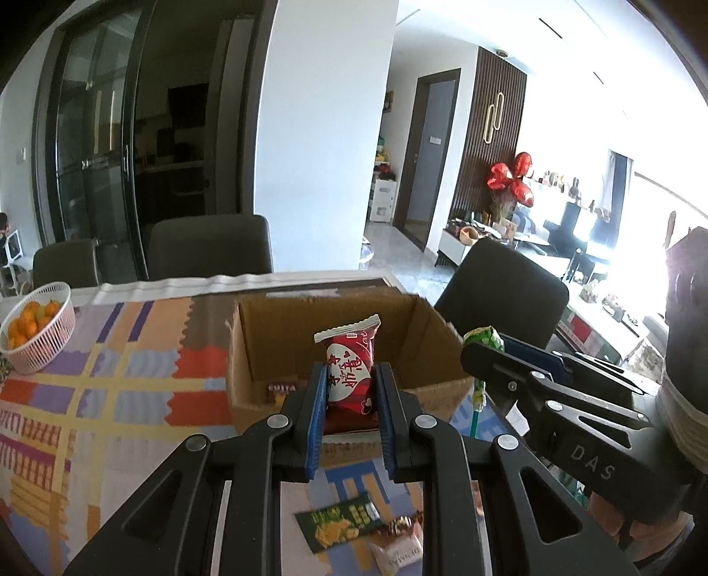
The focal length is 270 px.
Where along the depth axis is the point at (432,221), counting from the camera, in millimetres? Looks like 2681 mm.
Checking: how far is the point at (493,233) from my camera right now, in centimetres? Roughly 221.4 cm.
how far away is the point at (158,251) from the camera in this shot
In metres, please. Somewhere near 0.622 m.
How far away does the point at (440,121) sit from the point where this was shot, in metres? I'd say 2.589 m.
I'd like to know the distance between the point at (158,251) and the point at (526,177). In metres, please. Looks like 3.104 m.
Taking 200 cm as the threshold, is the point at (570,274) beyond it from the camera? Yep.
